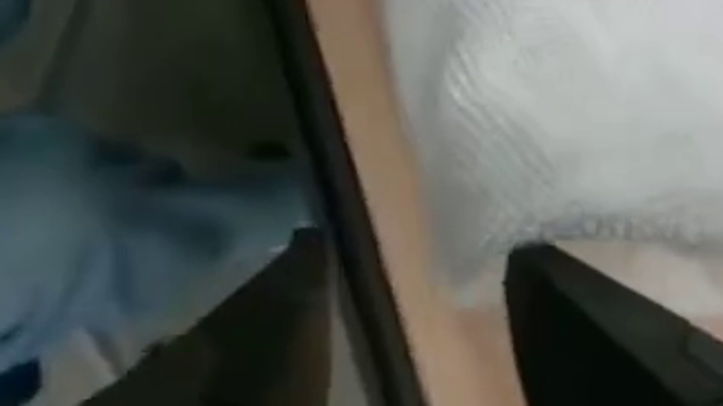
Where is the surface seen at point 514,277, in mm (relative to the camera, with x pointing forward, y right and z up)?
(101, 21, -10)

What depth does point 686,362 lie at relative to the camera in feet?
0.22

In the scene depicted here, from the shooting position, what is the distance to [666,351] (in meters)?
0.07

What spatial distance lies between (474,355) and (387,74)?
93 millimetres

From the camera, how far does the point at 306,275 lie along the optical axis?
0.297 feet

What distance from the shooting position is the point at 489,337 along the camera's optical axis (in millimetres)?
233

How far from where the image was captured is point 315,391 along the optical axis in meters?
0.09

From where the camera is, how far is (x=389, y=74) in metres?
0.23

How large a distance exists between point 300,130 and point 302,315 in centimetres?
16.5

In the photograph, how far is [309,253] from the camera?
100mm

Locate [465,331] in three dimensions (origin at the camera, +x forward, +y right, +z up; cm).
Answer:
(23.4, 3.3, -4.0)

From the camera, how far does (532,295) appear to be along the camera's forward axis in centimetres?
9.5

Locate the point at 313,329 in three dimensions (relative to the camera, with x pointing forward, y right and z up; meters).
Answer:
(0.086, -0.006, -0.014)

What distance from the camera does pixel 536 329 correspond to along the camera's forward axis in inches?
3.71
